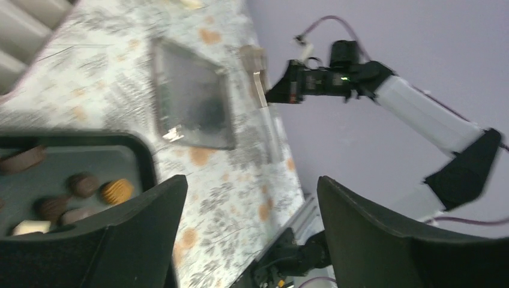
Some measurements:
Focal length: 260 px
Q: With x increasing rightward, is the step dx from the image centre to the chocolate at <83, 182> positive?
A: no
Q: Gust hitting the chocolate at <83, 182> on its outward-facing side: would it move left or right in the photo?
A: right
